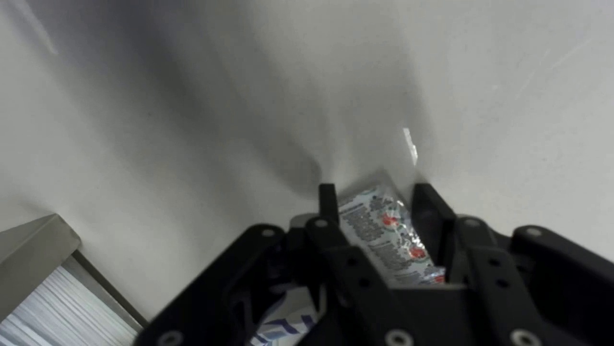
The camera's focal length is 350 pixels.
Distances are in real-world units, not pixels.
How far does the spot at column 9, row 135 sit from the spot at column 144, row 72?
9.5 centimetres
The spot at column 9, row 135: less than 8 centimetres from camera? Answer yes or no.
no
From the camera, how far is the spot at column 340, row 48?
14.1 centimetres
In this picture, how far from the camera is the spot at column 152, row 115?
17.1 centimetres
